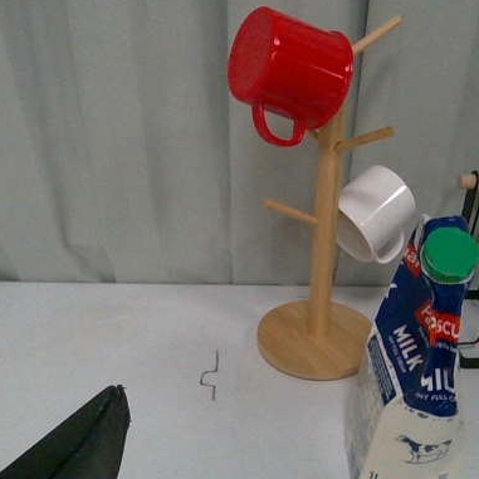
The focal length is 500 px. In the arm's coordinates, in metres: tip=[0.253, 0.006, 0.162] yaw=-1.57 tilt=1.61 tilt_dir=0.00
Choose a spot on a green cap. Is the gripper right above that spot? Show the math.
Green cap: at (451, 252)
Going straight down, the gripper lands: below the image
Error right in the image ≈ 0.091 m
Error up in the image ≈ 0.179 m
Image right, in the arm's axes = (cos(yaw), sin(yaw)) = (cos(-1.57), sin(-1.57)) = (0.001, -1.000)
Image up, in the arm's axes = (-sin(yaw), cos(yaw)) = (1.000, 0.001)
Move = error right × image right + error up × image up = 0.091 × (0.001, -1.000) + 0.179 × (1.000, 0.001) = (0.179, -0.091) m
New position = tip + move = (0.253, 0.006) + (0.179, -0.091) = (0.432, -0.085) m
Length of the move = √(0.179² + (-0.091)²) = 0.201 m
Lined up (within 0.02 m)? 0.201 ≥ 0.02, so no
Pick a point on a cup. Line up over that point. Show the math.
Cup: at (291, 67)
Going straight down, the gripper lands: below the image
Error right in the image ≈ 0.000 m
Error up in the image ≈ 0.304 m
Image right, in the arm's axes = (cos(yaw), sin(yaw)) = (cos(-1.57), sin(-1.57)) = (0.001, -1.000)
Image up, in the arm's axes = (-sin(yaw), cos(yaw)) = (1.000, 0.001)
Move = error right × image right + error up × image up = 0.000 × (0.001, -1.000) + 0.304 × (1.000, 0.001) = (0.304, 0.000) m
New position = tip + move = (0.253, 0.006) + (0.304, 0.000) = (0.557, 0.006) m
Length of the move = √(0.304² + 0.000²) = 0.304 m
Lined up before moving (within 0.02 m)? 0.304 ≥ 0.02, so no
